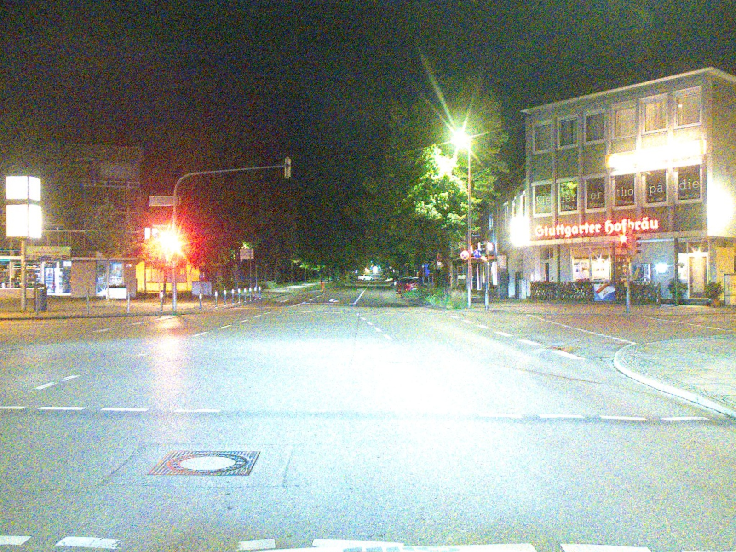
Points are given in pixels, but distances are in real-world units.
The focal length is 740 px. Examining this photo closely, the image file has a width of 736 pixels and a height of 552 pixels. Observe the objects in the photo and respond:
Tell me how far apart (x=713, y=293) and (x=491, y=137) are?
13.1 meters

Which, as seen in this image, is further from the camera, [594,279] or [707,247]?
[594,279]

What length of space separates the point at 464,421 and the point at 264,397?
270 cm

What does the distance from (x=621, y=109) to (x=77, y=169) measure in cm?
3563

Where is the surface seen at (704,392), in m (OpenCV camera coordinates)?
(4.32, 1.42, 9.57)

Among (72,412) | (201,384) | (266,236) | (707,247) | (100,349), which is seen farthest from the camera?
(266,236)

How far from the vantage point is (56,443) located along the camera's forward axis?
6.69 m

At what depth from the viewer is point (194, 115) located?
60.2 meters

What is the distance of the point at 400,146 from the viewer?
133 ft

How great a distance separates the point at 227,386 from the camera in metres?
10.2

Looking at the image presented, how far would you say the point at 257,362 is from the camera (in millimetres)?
13080

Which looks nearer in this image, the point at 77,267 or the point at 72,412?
the point at 72,412

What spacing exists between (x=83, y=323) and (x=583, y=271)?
2709 cm

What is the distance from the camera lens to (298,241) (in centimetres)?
7087

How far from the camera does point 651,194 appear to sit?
39669mm

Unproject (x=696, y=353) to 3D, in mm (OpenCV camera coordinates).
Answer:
(6197, 1401, 14049)

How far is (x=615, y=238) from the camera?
3681cm

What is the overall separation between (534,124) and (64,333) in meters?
28.4

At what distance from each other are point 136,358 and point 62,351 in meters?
2.80

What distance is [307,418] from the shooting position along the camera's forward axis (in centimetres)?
793

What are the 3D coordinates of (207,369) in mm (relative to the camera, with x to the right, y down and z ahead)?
(-2600, 1443, 12051)

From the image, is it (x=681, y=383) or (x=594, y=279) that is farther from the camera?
(x=594, y=279)

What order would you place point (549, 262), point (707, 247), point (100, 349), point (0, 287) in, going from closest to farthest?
point (100, 349), point (707, 247), point (549, 262), point (0, 287)
